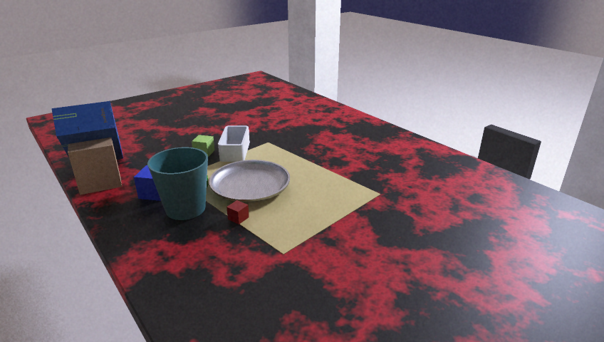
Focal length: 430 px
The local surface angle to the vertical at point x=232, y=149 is 2 deg.
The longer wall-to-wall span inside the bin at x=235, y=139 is 3.4 in.
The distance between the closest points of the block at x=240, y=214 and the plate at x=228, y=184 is 0.5 in.
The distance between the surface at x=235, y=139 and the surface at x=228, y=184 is 7.2 in.
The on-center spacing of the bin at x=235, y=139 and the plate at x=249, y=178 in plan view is 5.6 in.
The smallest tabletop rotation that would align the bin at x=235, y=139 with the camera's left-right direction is 89 deg.
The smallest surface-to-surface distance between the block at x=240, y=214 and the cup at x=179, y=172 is 1.6 in.
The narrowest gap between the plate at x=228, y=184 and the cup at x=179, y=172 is 0.7 in.
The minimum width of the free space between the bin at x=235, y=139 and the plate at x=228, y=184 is 1.0 in.
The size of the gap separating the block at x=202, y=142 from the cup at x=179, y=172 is 5.7 in.
